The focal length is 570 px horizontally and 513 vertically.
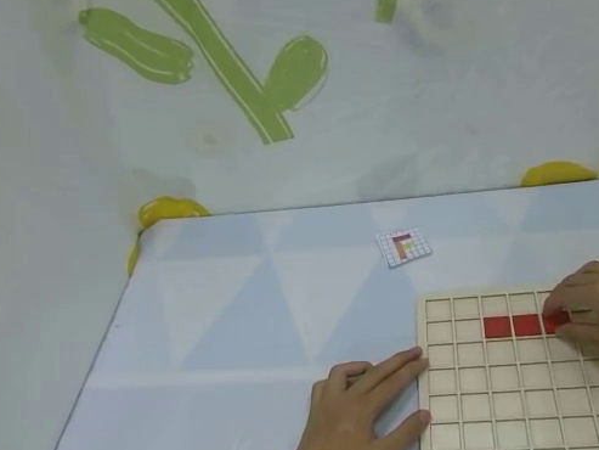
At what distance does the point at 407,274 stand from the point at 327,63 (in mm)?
269

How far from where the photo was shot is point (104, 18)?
61.2cm

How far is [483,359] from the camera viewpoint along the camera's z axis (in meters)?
0.534

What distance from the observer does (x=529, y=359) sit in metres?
0.518

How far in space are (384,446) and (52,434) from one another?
1.135ft

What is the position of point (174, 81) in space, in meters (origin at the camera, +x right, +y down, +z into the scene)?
(-0.132, -0.172, 0.653)

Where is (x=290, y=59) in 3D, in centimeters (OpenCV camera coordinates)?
(-0.8, -19.4, 61.8)

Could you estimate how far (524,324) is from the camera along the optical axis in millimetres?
545

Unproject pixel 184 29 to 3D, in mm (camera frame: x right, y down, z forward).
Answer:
(-113, -220, 607)

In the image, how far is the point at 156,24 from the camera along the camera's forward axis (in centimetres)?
60.6

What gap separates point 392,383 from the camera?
52.4 cm

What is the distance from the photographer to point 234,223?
2.587 feet

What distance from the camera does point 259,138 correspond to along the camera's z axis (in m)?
0.696

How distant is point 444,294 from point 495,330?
7.0 cm

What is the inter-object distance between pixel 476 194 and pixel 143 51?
419 millimetres

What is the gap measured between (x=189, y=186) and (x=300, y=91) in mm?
222

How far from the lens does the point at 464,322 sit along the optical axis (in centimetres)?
56.7
